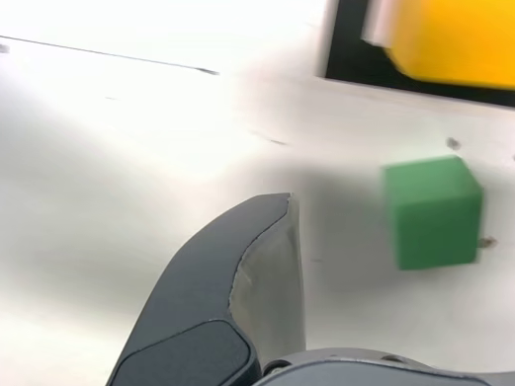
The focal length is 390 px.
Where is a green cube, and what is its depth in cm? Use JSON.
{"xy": [433, 213], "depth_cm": 17.7}
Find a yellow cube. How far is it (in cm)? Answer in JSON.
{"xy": [482, 36], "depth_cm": 9.3}
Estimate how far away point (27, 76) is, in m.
0.19
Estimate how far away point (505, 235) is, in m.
0.22
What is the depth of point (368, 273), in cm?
24.5
